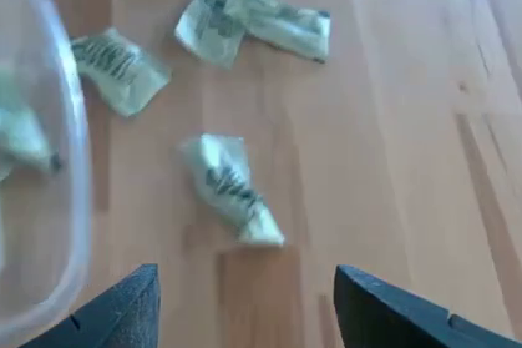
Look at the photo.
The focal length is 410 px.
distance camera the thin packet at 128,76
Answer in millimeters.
approximately 191 millimeters
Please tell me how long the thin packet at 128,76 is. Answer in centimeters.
approximately 4.4 centimeters
